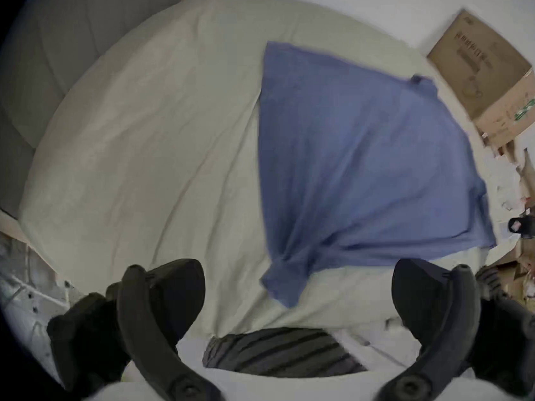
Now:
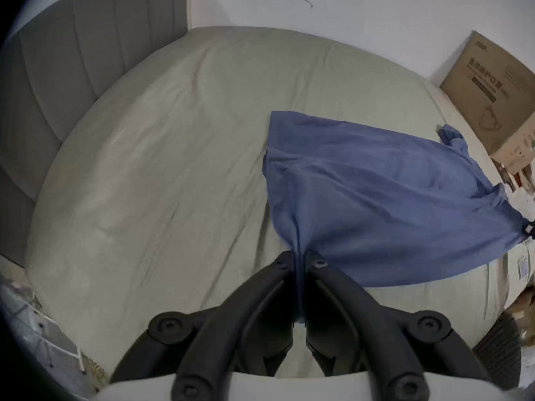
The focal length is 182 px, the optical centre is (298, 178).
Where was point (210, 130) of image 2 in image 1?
[210, 60]
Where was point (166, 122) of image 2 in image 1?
[170, 57]
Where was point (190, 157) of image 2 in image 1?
[192, 77]
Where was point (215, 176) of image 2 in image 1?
[214, 88]
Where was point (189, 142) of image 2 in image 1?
[192, 68]
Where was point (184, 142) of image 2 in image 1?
[187, 68]
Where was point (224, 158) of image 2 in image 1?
[222, 77]
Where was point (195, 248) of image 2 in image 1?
[192, 137]
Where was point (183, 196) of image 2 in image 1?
[185, 102]
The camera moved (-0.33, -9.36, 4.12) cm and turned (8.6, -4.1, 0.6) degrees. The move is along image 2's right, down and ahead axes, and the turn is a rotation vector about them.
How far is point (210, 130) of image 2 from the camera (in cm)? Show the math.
Match in image 1: (210, 60)
Lens distortion: too large to triangulate
Estimated depth ≈ 25.5 cm
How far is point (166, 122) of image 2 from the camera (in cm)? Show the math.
Match in image 1: (170, 57)
Lens distortion: too large to triangulate
Estimated depth ≈ 24.7 cm
